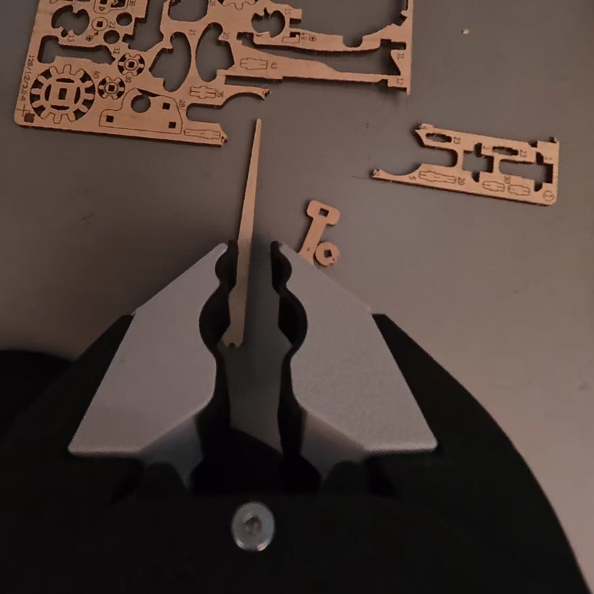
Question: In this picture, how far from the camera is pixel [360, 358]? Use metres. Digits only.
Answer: 0.085

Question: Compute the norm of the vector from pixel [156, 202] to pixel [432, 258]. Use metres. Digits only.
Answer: 0.127

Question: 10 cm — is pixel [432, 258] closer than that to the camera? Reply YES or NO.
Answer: NO

